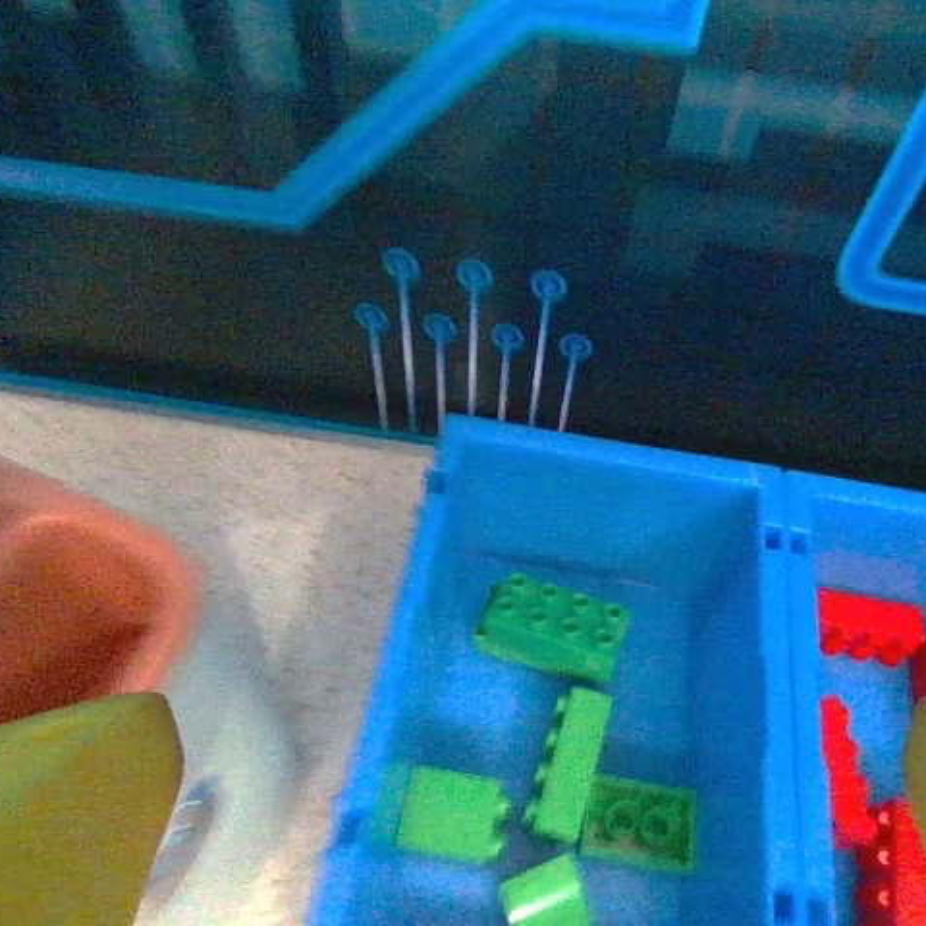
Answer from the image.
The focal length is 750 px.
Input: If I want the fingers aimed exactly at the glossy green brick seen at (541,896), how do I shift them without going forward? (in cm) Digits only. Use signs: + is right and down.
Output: [0.2, 22.0]
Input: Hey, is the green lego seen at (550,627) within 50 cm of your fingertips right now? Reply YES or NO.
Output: YES.
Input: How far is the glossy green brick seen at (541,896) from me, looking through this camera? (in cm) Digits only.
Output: 30.1
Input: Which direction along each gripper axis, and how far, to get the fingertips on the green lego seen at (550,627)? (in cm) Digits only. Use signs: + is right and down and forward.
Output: [0.6, 16.4, 22.1]
